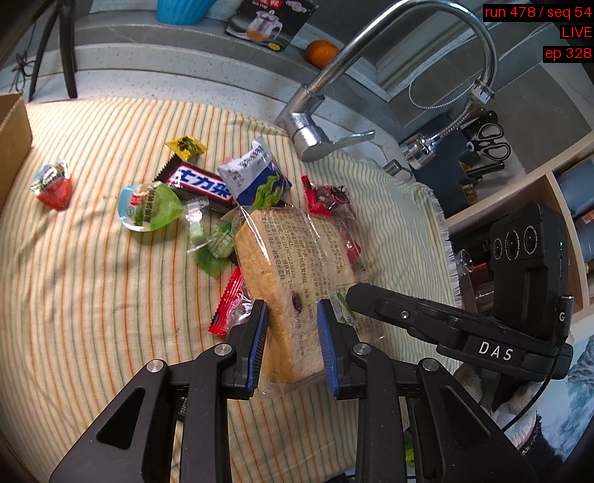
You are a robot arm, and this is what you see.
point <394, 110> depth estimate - 50.3 cm
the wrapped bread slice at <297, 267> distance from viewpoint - 13.4 cm
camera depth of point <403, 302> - 11.7 cm
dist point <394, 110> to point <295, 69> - 33.4 cm
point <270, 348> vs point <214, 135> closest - point <270, 348>
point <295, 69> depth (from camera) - 32.2 cm
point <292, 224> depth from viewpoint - 14.8 cm
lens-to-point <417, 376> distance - 6.2 cm
